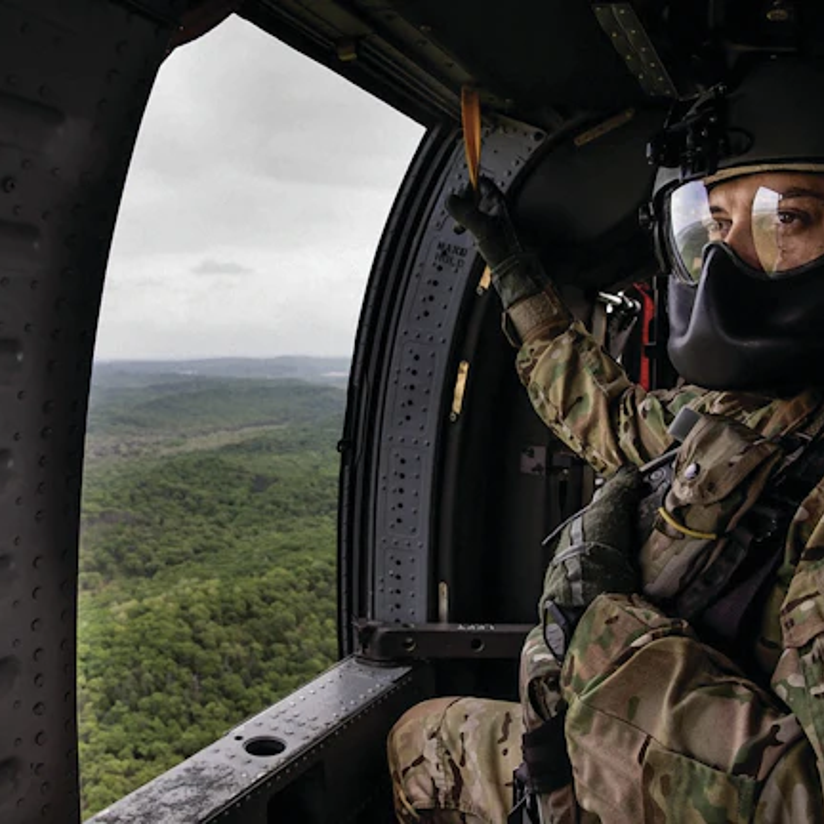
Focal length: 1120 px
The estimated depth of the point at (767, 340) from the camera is 89.5 cm.
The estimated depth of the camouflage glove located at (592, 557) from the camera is 94.8 cm.
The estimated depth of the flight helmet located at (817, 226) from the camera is 90.2 cm.
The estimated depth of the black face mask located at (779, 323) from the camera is 89.5 cm.
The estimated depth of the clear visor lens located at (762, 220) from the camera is 92.1 cm.
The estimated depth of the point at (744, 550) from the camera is 87.2 cm.
